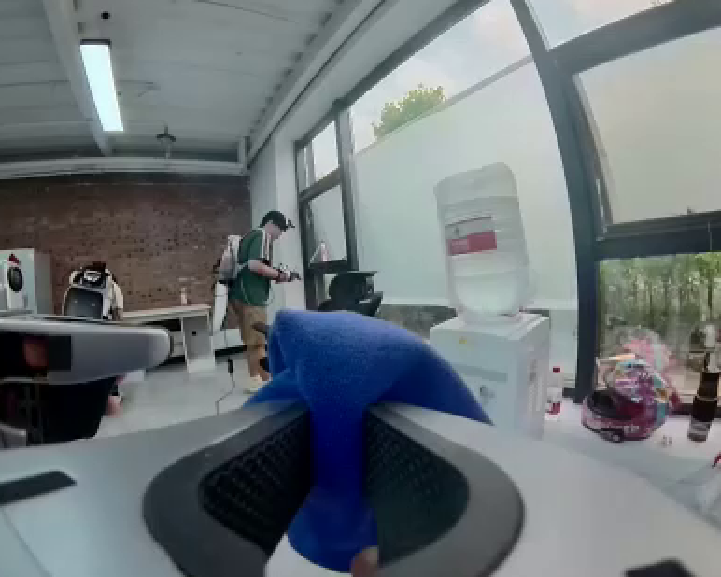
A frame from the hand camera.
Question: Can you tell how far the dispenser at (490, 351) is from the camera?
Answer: Estimated at 757 millimeters.

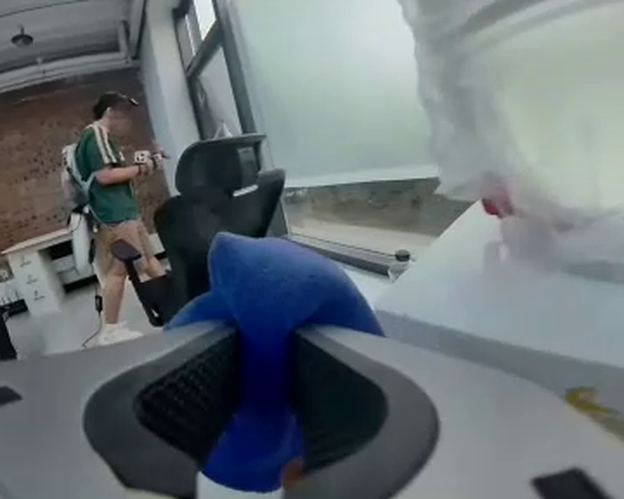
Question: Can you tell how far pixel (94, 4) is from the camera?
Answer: Estimated at 1255 millimeters.

